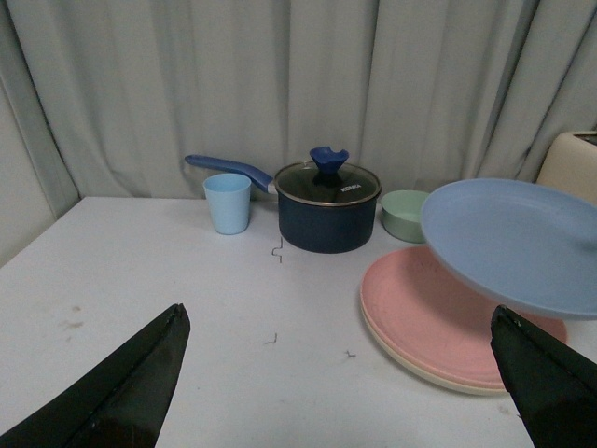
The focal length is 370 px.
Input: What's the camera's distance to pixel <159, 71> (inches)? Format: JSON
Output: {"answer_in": 22.2}
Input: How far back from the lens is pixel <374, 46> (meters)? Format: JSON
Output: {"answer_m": 0.549}
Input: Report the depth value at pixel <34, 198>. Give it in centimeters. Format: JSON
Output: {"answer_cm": 60.6}
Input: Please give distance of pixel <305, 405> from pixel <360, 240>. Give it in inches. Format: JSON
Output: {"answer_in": 11.5}
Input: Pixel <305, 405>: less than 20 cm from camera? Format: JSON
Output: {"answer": false}
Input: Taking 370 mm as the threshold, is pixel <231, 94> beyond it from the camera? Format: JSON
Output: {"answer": true}
